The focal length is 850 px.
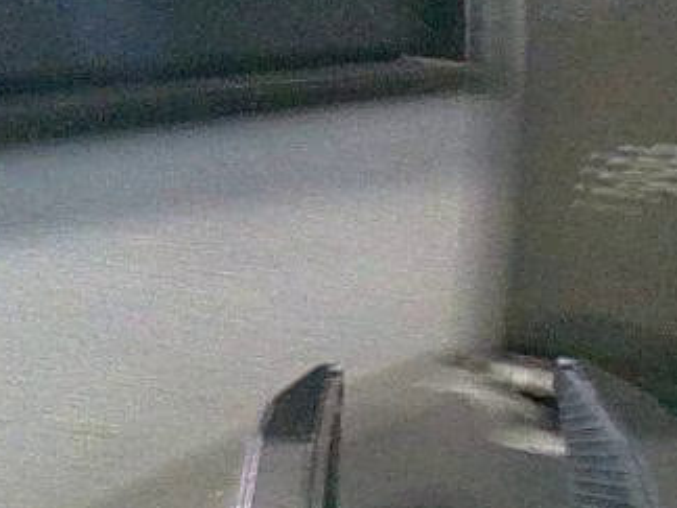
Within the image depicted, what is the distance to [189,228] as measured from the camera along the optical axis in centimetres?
56.3

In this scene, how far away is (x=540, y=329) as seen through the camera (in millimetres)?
528

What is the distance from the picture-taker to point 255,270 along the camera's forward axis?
58.3cm

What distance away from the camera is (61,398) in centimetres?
53.3

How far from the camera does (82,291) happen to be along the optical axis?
531 mm

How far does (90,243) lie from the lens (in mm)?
534

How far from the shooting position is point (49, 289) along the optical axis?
0.52m
